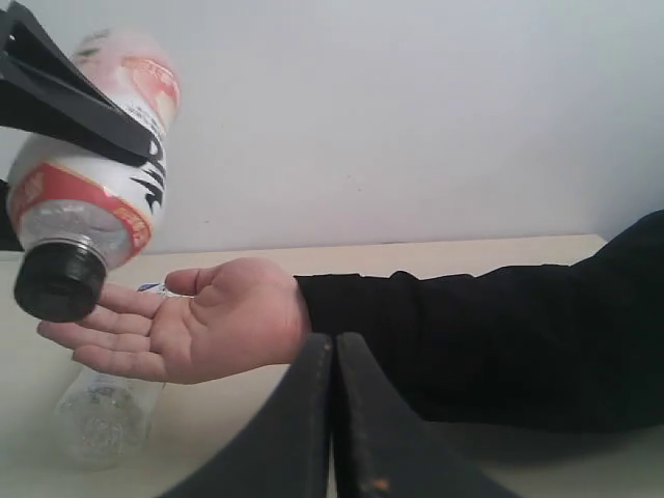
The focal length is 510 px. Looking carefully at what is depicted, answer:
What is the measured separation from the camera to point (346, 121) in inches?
23.84

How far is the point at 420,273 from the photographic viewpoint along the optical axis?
62.5 centimetres

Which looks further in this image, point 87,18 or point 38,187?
point 87,18

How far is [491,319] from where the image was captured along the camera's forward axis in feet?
0.998

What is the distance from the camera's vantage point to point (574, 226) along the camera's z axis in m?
0.705

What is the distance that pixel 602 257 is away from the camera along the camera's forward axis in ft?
1.097

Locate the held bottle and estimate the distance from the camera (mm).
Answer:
(93,176), 187 mm

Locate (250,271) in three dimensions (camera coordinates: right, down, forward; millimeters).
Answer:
(-48, 26, 307)

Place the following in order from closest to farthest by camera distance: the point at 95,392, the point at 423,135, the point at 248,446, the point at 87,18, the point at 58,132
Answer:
the point at 248,446 < the point at 58,132 < the point at 95,392 < the point at 87,18 < the point at 423,135

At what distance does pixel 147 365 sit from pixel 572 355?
0.242 metres

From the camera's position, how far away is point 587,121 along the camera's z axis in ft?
2.047

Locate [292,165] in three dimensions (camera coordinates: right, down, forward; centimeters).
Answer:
(-4.8, -7.8, 63.2)

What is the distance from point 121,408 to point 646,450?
383 mm

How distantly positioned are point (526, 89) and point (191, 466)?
0.518 m

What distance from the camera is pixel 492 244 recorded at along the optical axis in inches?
27.38

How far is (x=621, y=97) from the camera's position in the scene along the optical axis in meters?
0.610

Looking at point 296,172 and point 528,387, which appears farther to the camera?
point 296,172

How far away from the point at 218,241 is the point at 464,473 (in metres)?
0.639
